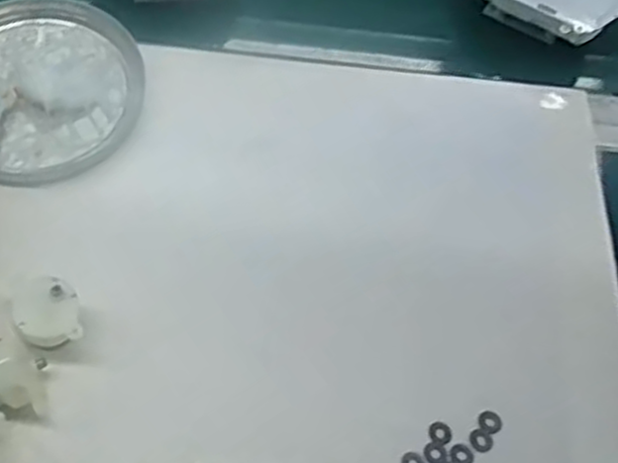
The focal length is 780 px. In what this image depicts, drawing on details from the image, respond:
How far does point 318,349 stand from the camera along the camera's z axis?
0.40 m

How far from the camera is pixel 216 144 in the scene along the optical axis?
445 mm

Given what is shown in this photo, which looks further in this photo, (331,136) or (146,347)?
(331,136)

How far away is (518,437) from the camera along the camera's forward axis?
0.39 meters

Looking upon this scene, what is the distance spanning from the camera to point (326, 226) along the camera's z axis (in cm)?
43.3

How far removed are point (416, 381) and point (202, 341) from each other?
10.6 cm

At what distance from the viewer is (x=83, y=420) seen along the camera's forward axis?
36.1 cm

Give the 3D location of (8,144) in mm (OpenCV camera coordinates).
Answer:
(-171, -50, 426)

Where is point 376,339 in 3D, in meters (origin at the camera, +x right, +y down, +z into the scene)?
(0.033, 0.055, 0.407)

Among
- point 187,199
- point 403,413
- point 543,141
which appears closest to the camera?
point 403,413

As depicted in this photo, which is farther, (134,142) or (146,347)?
(134,142)

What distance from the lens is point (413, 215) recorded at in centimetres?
44.2

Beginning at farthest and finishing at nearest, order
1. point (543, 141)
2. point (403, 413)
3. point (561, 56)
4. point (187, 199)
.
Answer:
point (561, 56) → point (543, 141) → point (187, 199) → point (403, 413)

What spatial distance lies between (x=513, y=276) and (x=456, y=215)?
4.3 centimetres

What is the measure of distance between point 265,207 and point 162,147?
6.9 cm

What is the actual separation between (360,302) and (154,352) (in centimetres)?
11.0

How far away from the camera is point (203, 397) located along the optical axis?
37.8 cm

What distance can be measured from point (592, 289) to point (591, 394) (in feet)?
0.19

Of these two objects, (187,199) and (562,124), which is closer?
(187,199)

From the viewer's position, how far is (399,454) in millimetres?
376

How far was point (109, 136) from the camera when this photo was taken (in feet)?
1.44

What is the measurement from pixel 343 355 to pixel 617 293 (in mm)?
148

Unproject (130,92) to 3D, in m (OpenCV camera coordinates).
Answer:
(-0.105, -0.083, 0.451)
